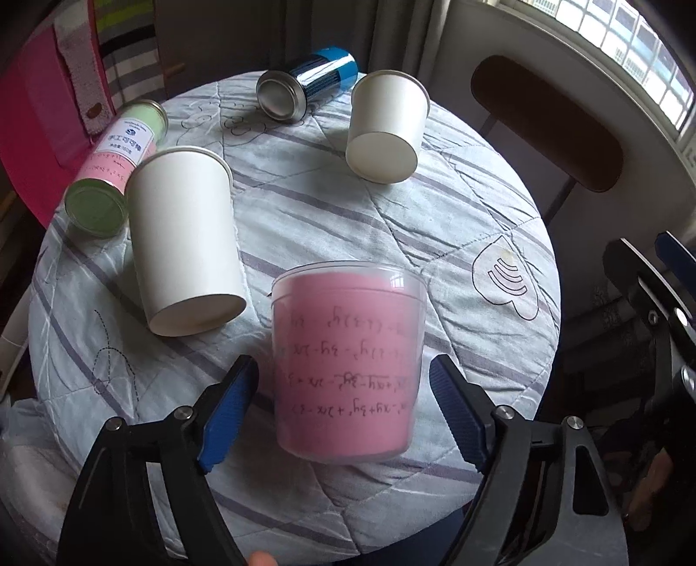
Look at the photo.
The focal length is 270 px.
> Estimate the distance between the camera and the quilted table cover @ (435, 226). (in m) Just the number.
0.178
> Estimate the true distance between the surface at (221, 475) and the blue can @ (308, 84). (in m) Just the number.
0.300
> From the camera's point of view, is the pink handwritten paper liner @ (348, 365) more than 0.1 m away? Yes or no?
No.
